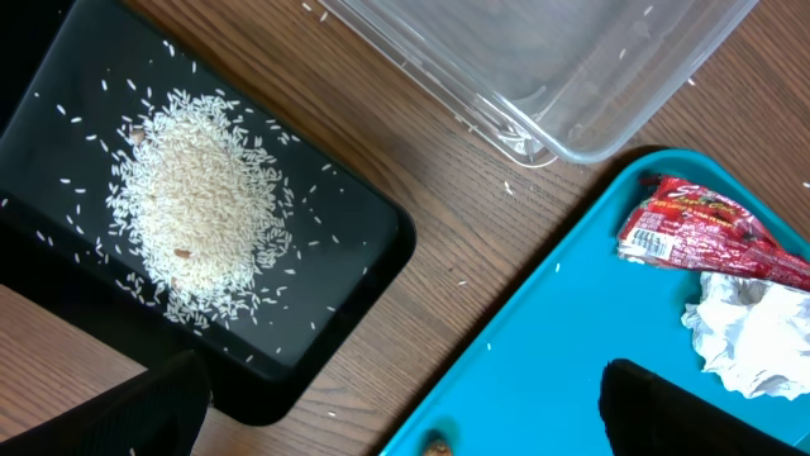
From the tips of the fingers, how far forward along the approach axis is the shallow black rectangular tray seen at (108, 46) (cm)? I'd say 20.9 centimetres.
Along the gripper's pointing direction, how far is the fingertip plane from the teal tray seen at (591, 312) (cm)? Approximately 18.1 centimetres.
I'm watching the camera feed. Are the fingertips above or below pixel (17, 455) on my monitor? The fingertips appear above pixel (17, 455) in the picture.
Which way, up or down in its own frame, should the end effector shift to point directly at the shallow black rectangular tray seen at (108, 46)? It's up in the gripper's frame.
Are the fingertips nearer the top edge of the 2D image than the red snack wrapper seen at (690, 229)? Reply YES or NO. NO.
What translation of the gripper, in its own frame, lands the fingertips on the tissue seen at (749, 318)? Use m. Using the gripper's own axes, the move from the fingertips to the tissue seen at (749, 318) is 0.234 metres to the right, 0.104 metres down and 0.152 metres forward.
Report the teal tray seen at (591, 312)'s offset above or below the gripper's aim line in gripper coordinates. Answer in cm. The gripper's vertical error to the teal tray seen at (591, 312), expressed in its own frame, is 12.1 centimetres down.
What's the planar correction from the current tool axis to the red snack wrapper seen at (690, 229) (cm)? The gripper should go 19.0 centimetres to the right and 4.8 centimetres down.
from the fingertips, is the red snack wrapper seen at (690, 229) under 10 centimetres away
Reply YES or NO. NO
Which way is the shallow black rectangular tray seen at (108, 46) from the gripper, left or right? That's left.
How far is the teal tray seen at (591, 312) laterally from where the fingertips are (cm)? My estimate is 14.1 centimetres to the right.
